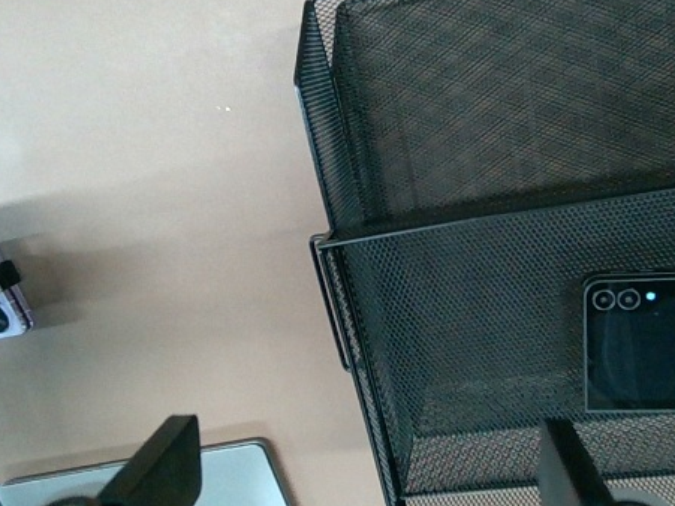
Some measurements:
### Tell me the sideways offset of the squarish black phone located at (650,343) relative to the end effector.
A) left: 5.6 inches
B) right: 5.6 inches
B

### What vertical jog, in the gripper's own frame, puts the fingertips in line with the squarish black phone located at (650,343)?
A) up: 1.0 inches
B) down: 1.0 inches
B

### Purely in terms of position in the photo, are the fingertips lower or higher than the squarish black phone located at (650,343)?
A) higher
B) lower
B

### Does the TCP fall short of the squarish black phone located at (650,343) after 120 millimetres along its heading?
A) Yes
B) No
A

